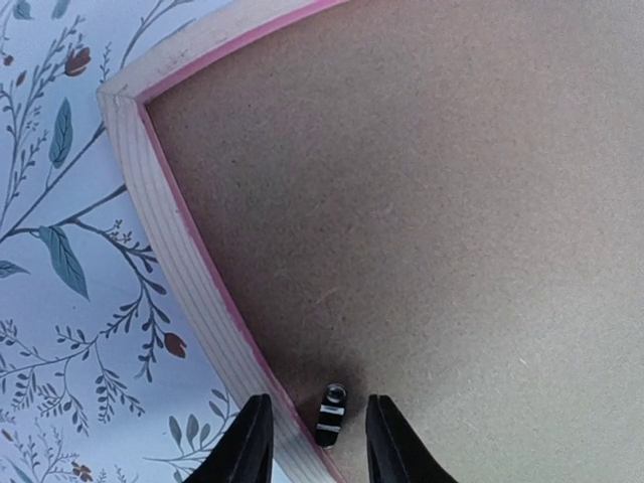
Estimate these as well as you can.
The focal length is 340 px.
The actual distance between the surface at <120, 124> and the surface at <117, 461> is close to 15.1 cm.
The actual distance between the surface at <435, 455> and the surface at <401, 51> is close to 15.4 cm.
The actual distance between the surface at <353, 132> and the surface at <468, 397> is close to 10.5 cm.
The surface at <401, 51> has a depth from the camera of 11.0 cm.
